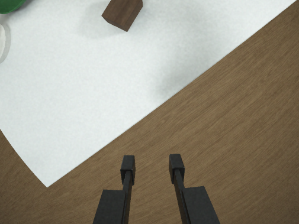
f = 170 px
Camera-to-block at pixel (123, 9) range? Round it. approximately 20cm
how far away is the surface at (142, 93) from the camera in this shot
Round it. approximately 27cm
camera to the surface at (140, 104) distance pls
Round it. approximately 27cm
